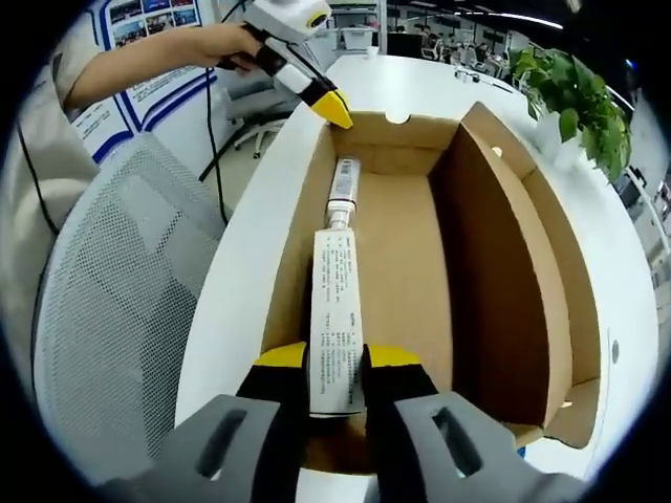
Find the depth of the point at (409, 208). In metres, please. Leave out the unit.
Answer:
0.240
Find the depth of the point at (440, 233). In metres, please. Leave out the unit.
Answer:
0.218
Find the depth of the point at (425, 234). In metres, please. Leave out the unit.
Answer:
0.219
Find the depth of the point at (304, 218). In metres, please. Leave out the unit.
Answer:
0.157
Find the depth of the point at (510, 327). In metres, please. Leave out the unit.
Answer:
0.108
